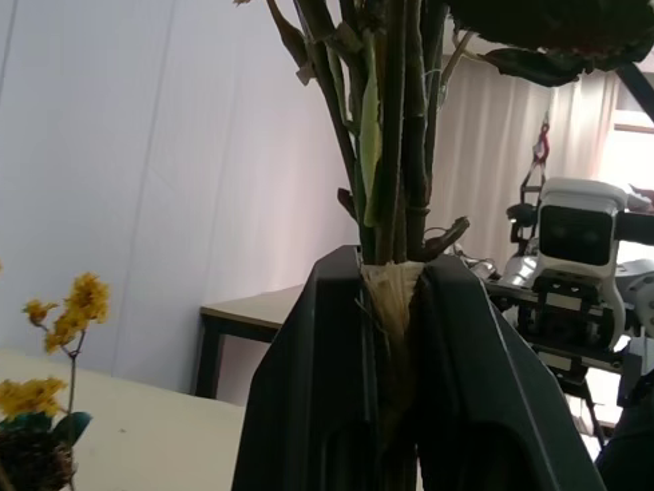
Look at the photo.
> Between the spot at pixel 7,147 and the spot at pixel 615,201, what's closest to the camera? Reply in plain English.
Going with the spot at pixel 615,201.
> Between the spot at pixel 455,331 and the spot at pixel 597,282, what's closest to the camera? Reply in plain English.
Going with the spot at pixel 455,331.
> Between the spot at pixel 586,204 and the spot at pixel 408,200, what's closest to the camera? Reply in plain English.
Going with the spot at pixel 408,200.
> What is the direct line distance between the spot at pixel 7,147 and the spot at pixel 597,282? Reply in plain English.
My estimate is 85.4 cm.
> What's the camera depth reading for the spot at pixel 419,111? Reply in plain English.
8.4 cm from the camera.
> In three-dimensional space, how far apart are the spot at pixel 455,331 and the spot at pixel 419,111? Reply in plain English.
Estimated: 3.6 cm.
